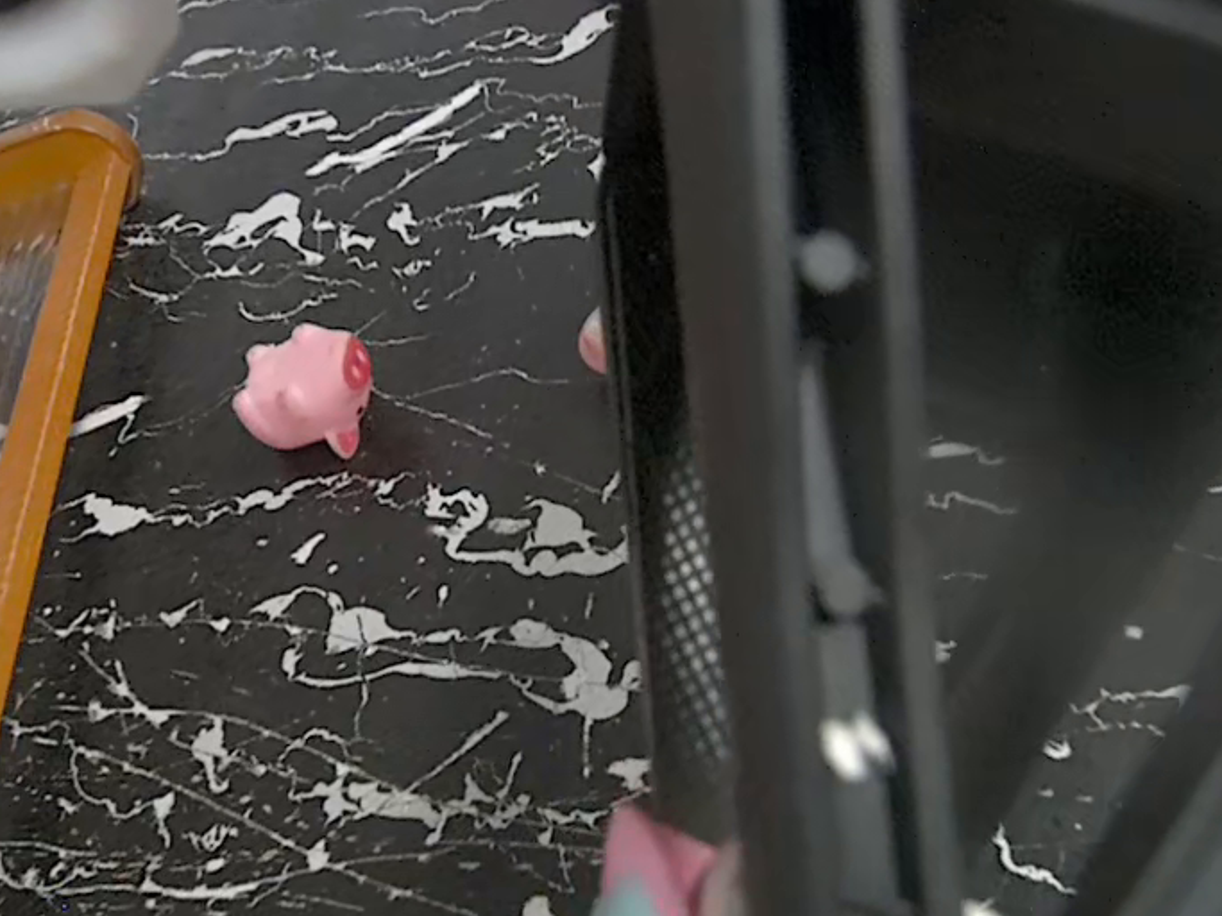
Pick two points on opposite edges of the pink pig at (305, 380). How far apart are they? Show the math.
Real span ≈ 3.7 cm
Edge pixels: (290, 452), (317, 326)
Apparent span = √((317 - 290)² + (452 - 326)²) = 129 px
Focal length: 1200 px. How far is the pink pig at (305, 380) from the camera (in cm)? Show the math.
Distance from the camera = focal length · real span / apparent span = 1200 · 3.7 / 129 = 34.4 cm
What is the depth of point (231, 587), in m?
0.357
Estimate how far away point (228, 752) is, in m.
0.324
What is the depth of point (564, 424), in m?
0.356
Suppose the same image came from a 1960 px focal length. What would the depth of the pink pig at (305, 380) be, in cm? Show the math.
Distance from the camera = focal length · real span / apparent span = 1960 · 3.7 / 129 = 56.2 cm
